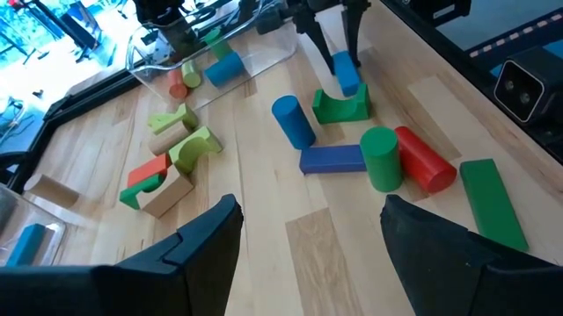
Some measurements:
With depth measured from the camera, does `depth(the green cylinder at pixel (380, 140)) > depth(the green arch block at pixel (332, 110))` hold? no
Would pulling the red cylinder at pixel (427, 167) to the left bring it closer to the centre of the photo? yes
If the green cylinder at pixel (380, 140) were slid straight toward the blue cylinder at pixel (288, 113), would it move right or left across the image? left
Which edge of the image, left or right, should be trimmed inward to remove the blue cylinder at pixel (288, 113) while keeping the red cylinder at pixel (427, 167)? left
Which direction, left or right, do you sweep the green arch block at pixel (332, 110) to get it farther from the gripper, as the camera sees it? right
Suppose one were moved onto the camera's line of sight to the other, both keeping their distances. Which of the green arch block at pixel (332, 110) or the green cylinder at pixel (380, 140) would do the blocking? the green cylinder
